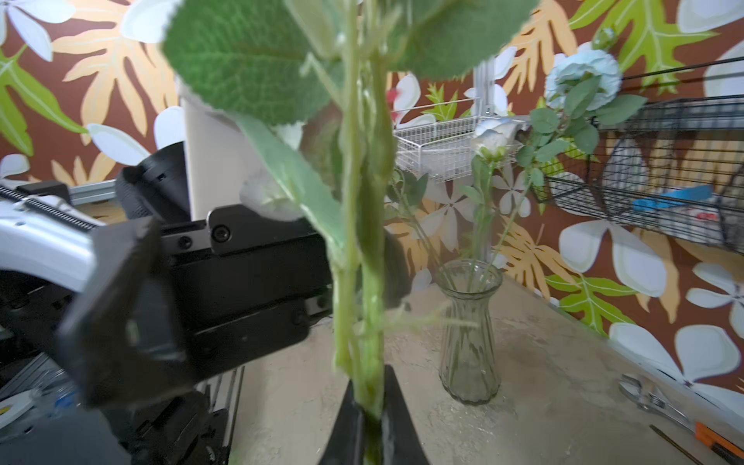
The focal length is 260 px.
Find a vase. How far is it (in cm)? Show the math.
Location: (469, 283)
Edges: (468, 259), (468, 403)
Span in pixels = 403 - 259 = 144 px
True span ≈ 23.1 cm
Distance from the camera = focal length × true span / span in pixels = 260 × 23.1 / 144 = 41.7 cm
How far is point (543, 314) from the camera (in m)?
0.60
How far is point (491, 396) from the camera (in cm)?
44.9
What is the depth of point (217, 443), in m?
0.45
